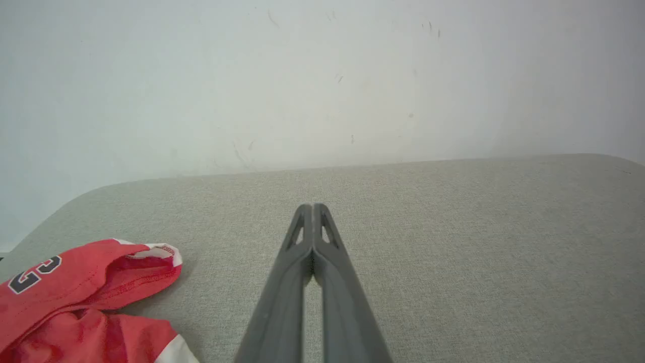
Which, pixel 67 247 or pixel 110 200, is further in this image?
pixel 110 200

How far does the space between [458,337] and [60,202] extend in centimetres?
90.5

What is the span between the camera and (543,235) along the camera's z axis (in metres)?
0.27

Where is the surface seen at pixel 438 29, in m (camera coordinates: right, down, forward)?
(0.215, -0.265, 0.441)

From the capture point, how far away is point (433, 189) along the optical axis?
1.161 ft

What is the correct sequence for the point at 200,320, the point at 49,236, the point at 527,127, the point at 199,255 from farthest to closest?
the point at 527,127 > the point at 49,236 > the point at 199,255 > the point at 200,320

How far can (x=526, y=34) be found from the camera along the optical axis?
44.8 centimetres

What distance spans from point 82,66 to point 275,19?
0.38 m

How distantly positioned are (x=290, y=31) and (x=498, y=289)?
47.0 centimetres

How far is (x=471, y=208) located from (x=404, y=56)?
0.31 meters

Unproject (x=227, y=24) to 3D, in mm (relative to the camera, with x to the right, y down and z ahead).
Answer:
(-161, -263, 426)

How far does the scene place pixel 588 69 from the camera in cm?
48.8

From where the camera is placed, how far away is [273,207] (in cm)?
33.4

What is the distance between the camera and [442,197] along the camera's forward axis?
1.097 ft

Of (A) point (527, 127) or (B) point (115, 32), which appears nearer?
(B) point (115, 32)

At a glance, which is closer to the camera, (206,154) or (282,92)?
(282,92)

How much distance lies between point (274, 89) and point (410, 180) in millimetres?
311

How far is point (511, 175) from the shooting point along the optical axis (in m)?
0.38

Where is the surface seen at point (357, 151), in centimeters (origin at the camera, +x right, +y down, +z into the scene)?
(8.5, -5.6, 57.8)

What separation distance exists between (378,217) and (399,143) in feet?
1.03

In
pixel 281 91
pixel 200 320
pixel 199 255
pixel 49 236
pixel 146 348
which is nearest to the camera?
pixel 146 348

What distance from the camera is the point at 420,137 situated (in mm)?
565

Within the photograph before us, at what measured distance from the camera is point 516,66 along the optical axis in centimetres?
48.1
